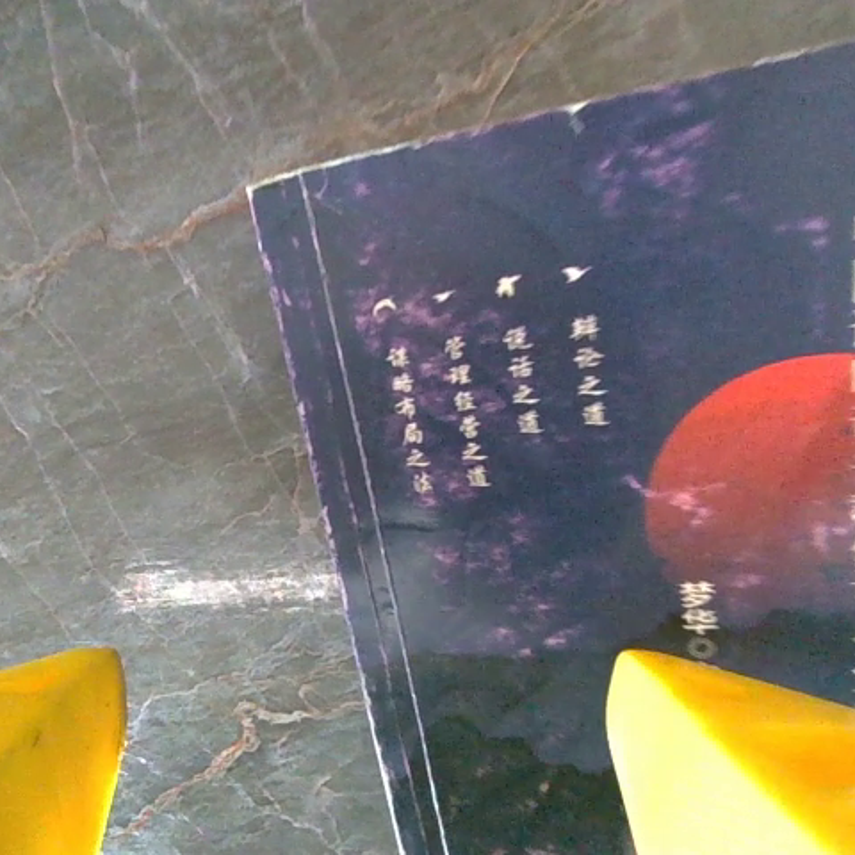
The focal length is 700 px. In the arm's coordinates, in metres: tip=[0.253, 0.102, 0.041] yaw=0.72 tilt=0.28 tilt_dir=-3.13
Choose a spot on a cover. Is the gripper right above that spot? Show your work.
Cover: at (606, 342)
Going straight down, the gripper lands at: (390, 625)
Offset right in the picture ≈ 0.028 m
Offset up in the picture ≈ 0.045 m
Picture right, in the arm's axes = (cos(yaw), sin(yaw)) = (cos(0.72), sin(0.72)) = (0.752, 0.659)
Picture up, in the arm's axes = (-sin(yaw), cos(yaw)) = (-0.659, 0.752)
Move = offset right · picture right + offset up · picture up = 0.028 · (0.752, 0.659) + 0.045 · (-0.659, 0.752) = (-0.009, 0.052) m
Target = tip + move = (0.253, 0.102) + (-0.009, 0.052) = (0.244, 0.154) m
Distance to move = √((-0.009)² + 0.052²) = 0.053 m
Lined up (within 0.02 m)? 0.053 ≥ 0.02, so no
